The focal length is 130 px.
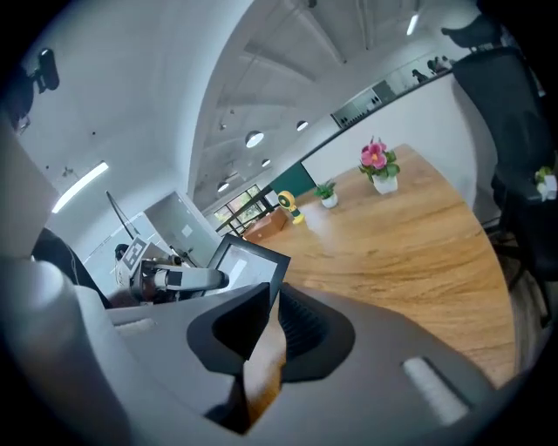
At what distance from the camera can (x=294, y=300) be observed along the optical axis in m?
0.079

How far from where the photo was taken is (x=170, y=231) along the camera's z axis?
9.270 feet

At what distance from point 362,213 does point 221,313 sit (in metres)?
0.379

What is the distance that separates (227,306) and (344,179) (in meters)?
0.724

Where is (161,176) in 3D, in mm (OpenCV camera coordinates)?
(-2822, -1070, 2534)

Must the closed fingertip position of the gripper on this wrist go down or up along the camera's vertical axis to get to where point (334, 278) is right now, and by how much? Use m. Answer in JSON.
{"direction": "down", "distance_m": 0.059}

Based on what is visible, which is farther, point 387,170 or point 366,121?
point 366,121

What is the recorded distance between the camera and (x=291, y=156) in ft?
19.548

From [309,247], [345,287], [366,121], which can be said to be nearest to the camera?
[345,287]

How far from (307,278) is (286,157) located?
6635mm

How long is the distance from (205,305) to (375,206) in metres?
0.401

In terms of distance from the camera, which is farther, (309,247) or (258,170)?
(258,170)

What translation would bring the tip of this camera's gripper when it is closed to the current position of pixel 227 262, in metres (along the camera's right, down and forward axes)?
(-0.066, 0.010, 0.075)

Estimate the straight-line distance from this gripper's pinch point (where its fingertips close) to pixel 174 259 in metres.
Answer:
0.211

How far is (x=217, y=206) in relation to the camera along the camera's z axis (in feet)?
18.767

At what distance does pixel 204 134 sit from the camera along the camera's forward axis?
5.039 feet

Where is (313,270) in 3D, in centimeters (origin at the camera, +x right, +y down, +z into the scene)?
(8.4, 11.6, 28.6)

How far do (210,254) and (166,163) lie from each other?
2585mm

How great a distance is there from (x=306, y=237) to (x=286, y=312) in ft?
1.170

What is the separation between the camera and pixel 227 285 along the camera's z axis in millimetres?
163

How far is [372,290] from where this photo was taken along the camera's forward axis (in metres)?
0.159

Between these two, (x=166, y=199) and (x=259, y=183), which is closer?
(x=166, y=199)

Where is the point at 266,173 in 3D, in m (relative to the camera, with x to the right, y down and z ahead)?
(-0.543, -2.380, 6.546)

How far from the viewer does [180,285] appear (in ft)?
0.458

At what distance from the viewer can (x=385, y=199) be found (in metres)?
0.292

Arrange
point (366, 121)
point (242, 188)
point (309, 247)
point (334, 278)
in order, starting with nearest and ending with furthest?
point (334, 278) < point (309, 247) < point (366, 121) < point (242, 188)

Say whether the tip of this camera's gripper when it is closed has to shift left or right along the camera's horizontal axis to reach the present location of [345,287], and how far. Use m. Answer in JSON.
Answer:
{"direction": "right", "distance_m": 0.125}
